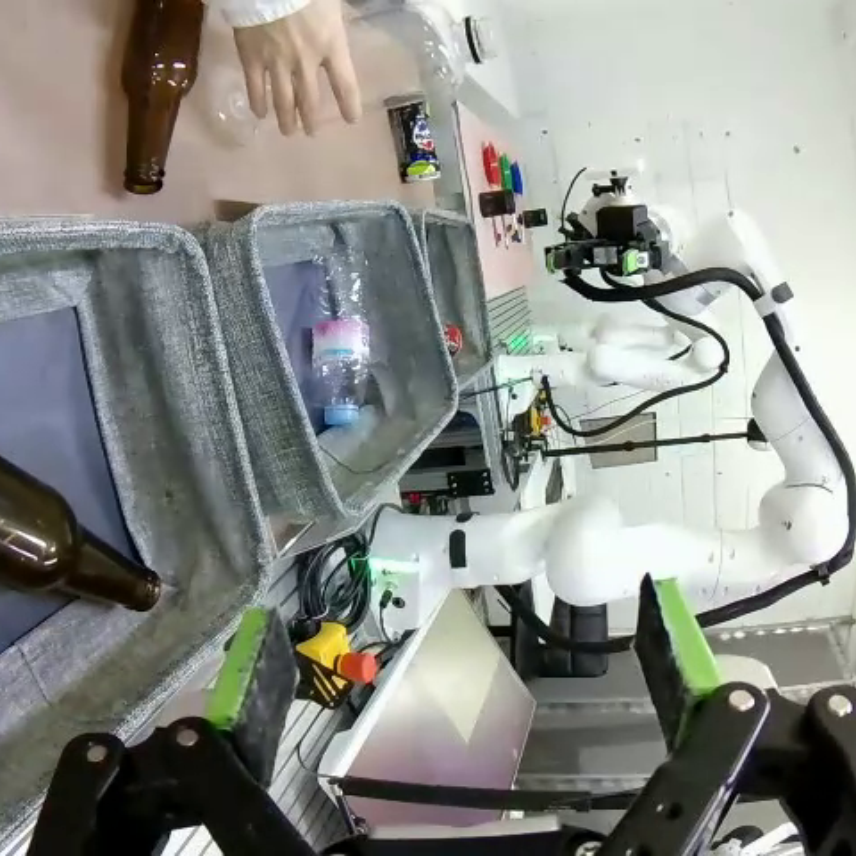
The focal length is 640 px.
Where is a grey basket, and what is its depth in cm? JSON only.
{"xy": [307, 482], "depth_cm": 41.8}
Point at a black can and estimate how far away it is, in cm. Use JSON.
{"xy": [419, 164], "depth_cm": 88.5}
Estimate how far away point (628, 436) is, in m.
2.63
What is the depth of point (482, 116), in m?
1.88
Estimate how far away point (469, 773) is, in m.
1.01
